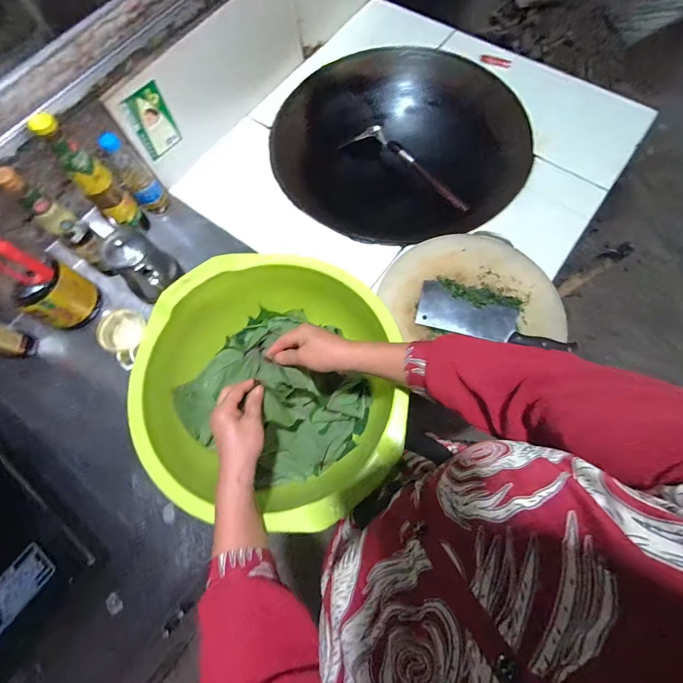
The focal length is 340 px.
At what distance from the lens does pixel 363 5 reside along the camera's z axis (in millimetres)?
1025

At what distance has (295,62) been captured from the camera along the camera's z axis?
36.64 inches

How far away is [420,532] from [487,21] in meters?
2.334

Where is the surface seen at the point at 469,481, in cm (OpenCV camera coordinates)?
(9.6, 10.6, 25.7)

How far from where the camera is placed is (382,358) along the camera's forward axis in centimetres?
43.6

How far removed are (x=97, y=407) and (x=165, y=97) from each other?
719 millimetres

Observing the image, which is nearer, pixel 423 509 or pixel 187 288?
pixel 423 509

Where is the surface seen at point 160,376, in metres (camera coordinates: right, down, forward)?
(-0.280, 0.055, 0.531)

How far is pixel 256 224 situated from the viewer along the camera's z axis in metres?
0.813

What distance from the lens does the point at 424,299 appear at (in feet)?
2.219

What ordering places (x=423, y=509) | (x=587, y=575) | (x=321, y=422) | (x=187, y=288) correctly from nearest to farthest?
(x=587, y=575)
(x=423, y=509)
(x=187, y=288)
(x=321, y=422)

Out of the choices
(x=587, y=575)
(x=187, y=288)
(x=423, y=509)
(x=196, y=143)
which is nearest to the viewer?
(x=587, y=575)

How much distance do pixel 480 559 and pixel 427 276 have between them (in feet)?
1.967

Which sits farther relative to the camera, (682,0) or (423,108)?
(682,0)

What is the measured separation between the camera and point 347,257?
778 mm

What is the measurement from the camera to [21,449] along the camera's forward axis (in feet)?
2.049

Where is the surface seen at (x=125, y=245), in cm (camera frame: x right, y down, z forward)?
(-39.3, -17.4, 62.1)

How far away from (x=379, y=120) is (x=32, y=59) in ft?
2.641

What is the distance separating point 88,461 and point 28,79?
2.282 feet

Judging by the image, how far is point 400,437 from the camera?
452mm

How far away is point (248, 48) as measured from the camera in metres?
0.819

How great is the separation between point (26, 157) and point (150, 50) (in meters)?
0.317

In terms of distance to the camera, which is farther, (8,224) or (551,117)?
(551,117)
